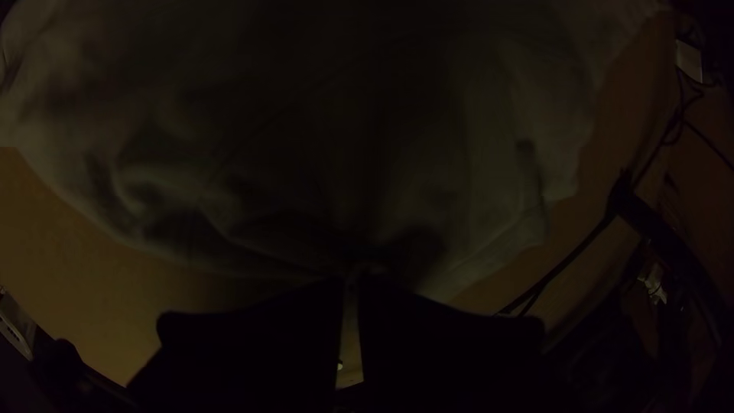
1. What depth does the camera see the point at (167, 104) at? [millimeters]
61mm
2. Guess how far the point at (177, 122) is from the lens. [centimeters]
6.5cm
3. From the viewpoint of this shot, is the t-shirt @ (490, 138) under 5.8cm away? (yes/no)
no
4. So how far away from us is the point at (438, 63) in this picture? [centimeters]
7.0cm
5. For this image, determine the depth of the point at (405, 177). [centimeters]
9.0cm
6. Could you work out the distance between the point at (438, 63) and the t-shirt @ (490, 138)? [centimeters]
3.6cm
